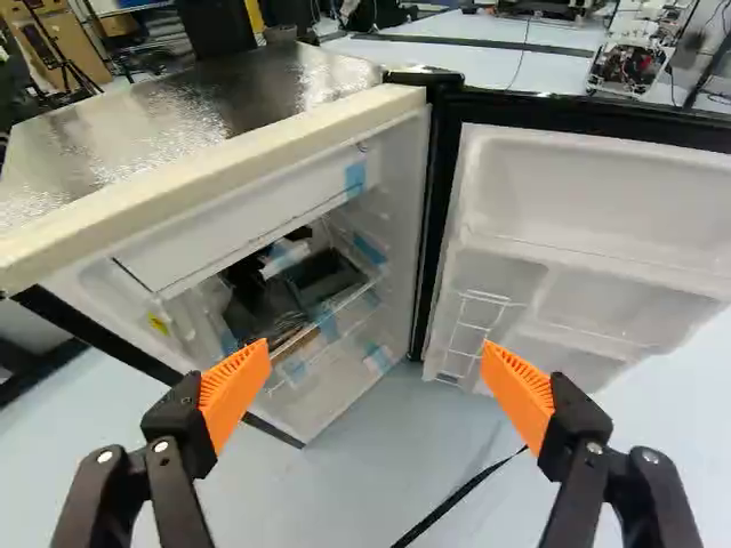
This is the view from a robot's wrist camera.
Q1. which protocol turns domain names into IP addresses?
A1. DNS

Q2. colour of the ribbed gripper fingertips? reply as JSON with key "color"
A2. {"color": "orange"}

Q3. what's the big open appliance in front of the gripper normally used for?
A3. It's normally used to keep food and drinks cold.

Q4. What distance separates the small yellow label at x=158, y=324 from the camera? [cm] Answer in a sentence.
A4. Along the camera's viewing axis, the small yellow label at x=158, y=324 is 31.7 cm out.

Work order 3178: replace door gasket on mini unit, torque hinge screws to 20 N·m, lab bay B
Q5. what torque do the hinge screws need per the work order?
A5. The hinge screws need to be torqued to 20 N·m.

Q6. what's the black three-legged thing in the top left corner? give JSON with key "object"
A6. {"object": "tripod"}

